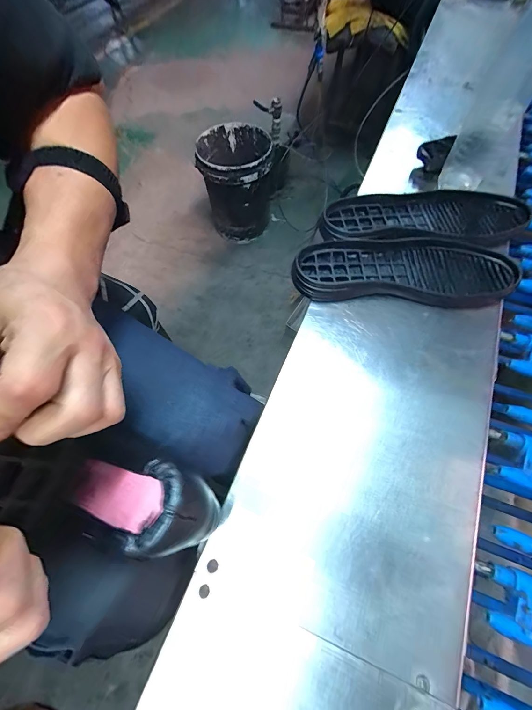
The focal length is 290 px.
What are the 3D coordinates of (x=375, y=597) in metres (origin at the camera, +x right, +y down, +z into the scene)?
(0.096, 0.212, 0.244)

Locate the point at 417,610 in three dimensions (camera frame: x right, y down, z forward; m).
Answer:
(0.130, 0.220, 0.239)

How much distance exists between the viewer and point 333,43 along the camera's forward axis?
1504 millimetres

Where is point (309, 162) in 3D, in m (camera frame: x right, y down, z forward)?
(0.228, -1.000, 1.560)

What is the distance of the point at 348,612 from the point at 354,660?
31 mm

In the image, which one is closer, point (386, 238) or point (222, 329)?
point (386, 238)

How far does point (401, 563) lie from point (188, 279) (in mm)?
1358

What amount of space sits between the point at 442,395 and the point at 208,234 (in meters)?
1.546

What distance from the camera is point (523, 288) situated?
428 mm

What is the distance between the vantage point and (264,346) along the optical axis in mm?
1226

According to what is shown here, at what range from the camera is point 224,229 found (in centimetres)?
144.6

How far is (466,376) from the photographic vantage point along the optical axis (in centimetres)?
33.1

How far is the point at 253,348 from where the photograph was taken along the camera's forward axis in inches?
48.36

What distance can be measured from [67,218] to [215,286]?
112.3 cm

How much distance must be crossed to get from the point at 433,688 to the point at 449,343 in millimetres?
319

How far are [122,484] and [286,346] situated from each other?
99.9 centimetres

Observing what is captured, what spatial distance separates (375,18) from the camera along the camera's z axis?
1.419 metres

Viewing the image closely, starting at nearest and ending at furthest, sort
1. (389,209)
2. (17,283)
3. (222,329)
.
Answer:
1. (17,283)
2. (389,209)
3. (222,329)

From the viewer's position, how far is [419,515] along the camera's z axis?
26.8cm

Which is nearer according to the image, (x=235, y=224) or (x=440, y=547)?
(x=440, y=547)

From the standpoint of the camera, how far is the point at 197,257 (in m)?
1.513

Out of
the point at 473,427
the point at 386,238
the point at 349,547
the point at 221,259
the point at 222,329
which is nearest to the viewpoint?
the point at 349,547

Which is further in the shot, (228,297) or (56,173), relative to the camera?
(228,297)
